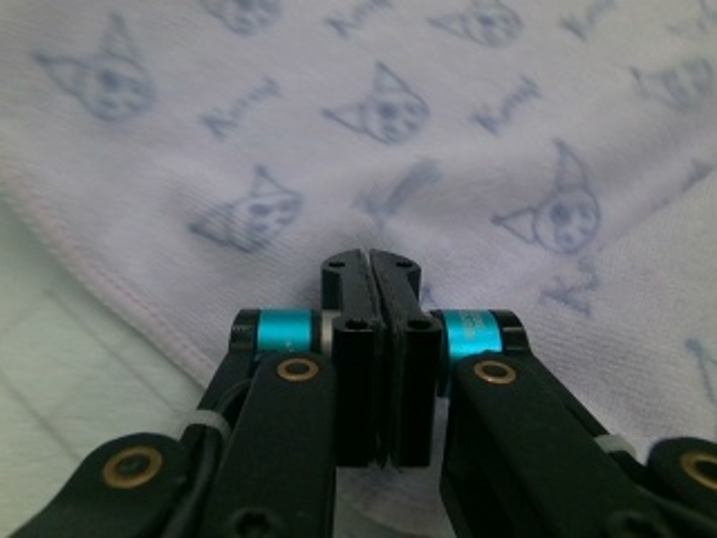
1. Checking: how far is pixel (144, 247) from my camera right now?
3.9 in
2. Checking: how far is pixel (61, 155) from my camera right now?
4.2 in
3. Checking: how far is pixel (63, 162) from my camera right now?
4.2 in
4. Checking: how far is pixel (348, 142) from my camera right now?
5.1 in
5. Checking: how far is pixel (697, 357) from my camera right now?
4.1 in
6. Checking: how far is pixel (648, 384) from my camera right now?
4.0 in
